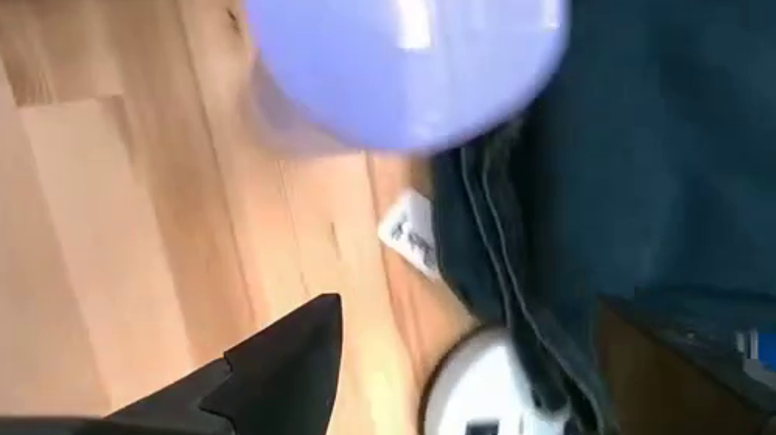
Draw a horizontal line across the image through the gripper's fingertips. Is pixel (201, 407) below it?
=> Yes.
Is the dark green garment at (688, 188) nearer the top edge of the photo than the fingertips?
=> Yes.
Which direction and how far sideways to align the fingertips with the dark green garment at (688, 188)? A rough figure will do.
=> 15 centimetres to the right.
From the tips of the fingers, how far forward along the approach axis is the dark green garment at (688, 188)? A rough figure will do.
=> Around 19 centimetres.
